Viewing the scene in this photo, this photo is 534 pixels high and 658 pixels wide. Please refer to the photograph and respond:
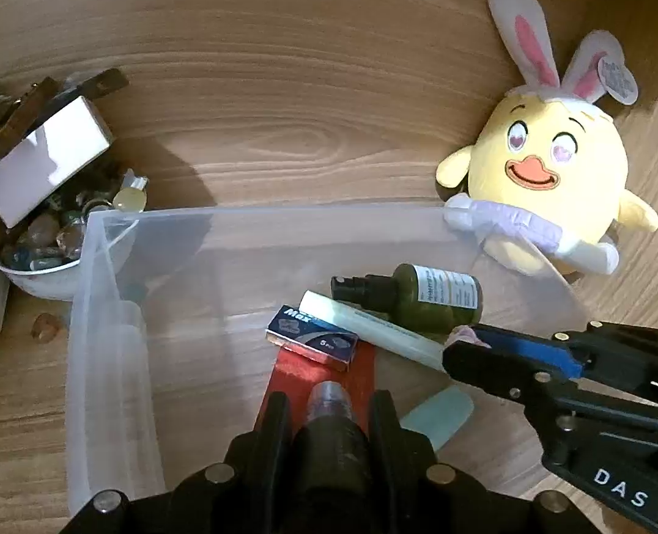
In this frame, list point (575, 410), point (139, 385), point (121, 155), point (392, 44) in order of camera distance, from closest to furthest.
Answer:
1. point (575, 410)
2. point (139, 385)
3. point (121, 155)
4. point (392, 44)

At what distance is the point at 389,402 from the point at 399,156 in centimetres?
28.6

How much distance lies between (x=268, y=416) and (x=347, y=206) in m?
0.127

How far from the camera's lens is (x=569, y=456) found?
0.091 m

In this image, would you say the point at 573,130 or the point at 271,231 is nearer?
the point at 271,231

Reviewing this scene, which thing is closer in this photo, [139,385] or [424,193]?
[139,385]

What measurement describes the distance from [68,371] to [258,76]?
0.744 ft

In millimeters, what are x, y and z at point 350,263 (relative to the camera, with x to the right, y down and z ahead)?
(13, -2, 230)

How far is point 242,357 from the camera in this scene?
202 millimetres

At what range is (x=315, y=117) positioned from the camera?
0.284 m

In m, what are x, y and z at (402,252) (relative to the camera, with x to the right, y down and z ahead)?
(0.047, -0.010, 0.240)

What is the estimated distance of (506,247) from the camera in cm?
25.1

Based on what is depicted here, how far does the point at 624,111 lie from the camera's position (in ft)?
0.905

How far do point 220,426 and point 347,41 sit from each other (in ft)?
0.888

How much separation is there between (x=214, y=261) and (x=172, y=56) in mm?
145

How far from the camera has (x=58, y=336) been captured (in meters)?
0.179

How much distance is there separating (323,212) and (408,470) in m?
0.142

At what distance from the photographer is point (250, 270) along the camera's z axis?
0.204 metres

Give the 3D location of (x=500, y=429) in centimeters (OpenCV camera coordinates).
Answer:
(10.6, 9.7, 19.8)

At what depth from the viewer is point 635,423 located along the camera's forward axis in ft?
0.269

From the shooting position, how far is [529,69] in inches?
11.33

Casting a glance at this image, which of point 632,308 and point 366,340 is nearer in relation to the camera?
point 366,340

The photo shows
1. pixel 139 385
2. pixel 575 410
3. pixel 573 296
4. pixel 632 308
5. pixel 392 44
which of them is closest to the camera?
pixel 575 410
